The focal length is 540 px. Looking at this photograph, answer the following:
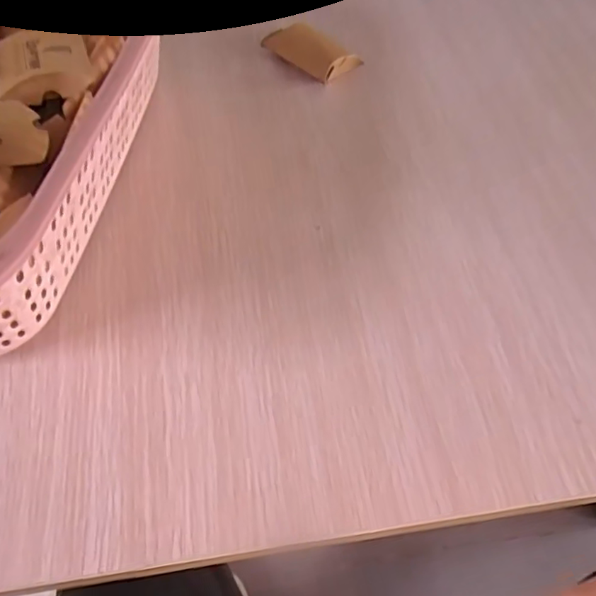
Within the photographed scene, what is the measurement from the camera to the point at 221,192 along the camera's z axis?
1.287 feet

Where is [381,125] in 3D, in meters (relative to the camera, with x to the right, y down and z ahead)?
(0.069, -0.141, 0.443)

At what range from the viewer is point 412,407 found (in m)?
0.315

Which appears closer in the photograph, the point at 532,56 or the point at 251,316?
the point at 251,316

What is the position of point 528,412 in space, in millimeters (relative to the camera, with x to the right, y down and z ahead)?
(135, 67, 318)

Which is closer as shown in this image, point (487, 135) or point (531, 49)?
point (487, 135)

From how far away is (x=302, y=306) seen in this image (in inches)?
13.60

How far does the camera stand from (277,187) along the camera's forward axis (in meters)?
0.398

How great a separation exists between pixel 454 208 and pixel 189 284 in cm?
20.1

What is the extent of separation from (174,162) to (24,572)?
27.8 cm

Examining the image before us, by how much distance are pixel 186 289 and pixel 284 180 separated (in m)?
0.116

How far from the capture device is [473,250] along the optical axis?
378 millimetres

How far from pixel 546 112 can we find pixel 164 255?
34.5cm

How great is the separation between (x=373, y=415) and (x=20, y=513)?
19.2 cm

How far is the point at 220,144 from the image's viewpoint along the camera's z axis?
1.379ft

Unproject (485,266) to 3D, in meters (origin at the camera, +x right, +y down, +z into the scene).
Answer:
(0.129, -0.022, 0.372)

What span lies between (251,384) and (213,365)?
0.084ft

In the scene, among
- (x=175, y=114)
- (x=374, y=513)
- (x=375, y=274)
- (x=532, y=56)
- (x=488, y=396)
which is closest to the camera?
(x=374, y=513)

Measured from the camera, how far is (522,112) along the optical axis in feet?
1.523

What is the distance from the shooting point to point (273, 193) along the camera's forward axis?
15.51 inches

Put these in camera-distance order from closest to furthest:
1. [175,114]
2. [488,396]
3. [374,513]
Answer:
[374,513], [488,396], [175,114]

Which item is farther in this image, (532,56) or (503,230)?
(532,56)

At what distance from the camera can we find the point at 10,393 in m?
0.305
